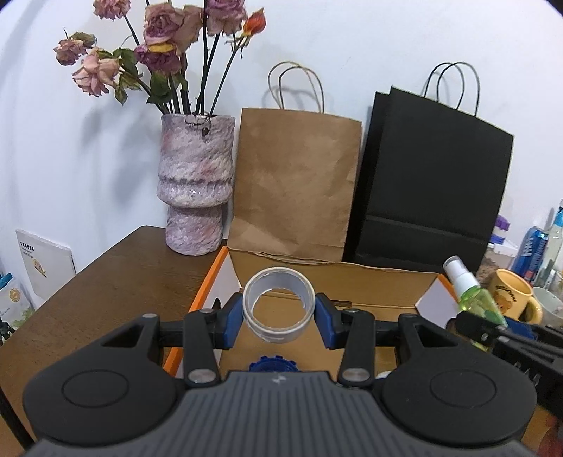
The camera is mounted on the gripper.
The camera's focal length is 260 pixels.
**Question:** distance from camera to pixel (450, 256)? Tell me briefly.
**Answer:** Roughly 396 mm from the viewpoint.

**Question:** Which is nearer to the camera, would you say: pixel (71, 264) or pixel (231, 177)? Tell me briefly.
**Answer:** Pixel (231, 177) is nearer.

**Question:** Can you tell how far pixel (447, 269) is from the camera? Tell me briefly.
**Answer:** Its depth is about 209 mm.

